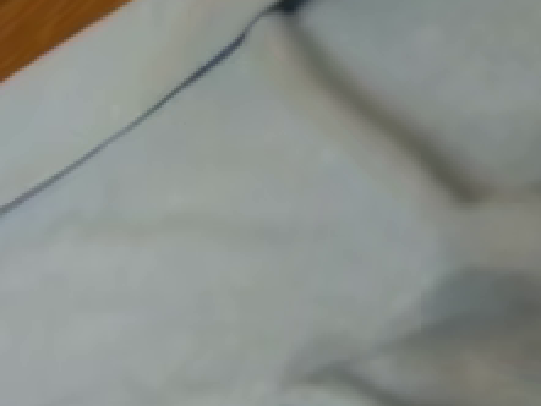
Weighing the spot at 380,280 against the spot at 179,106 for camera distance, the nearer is the spot at 380,280.
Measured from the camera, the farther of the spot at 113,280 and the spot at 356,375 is the spot at 113,280.
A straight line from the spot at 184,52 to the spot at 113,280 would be 7.1 centimetres long.
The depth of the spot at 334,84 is 21.1 centimetres.
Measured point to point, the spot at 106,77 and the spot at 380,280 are 10.3 centimetres apart.
